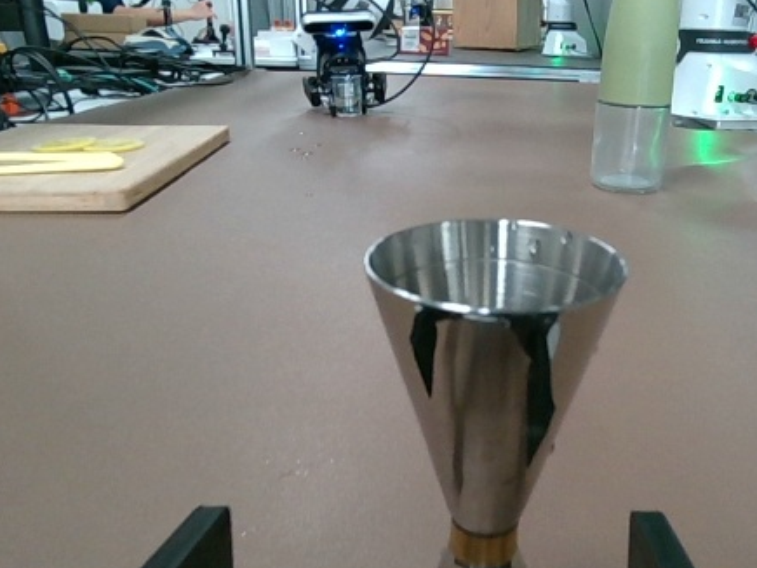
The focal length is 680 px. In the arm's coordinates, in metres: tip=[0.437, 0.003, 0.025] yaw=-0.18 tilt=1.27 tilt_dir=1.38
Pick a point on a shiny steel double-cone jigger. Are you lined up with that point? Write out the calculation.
Shiny steel double-cone jigger: at (493, 417)
Where the gripper would land if it went straight down: (434, 521)
Gap right in the picture ≈ 0.012 m
Gap up in the picture ≈ -0.032 m (measured parallel to the ground, though from here the point appears above the landing spot)
Picture right, in the arm's axes = (cos(yaw), sin(yaw)) = (cos(-0.18), sin(-0.18)) = (0.984, -0.179)
Picture up, in the arm's axes = (-sin(yaw), cos(yaw)) = (0.179, 0.984)
Move = gap right × picture right + gap up × picture up = 0.012 × (0.984, -0.179) + (-0.032) × (0.179, 0.984) = (0.006, -0.034) m
Target = tip + move = (0.437, 0.003) + (0.006, -0.034) = (0.443, -0.031) m
Length of the move = √(0.006² + (-0.034)²) = 0.035 m
Lined up (within 0.02 m)? 0.035 ≥ 0.02, so no
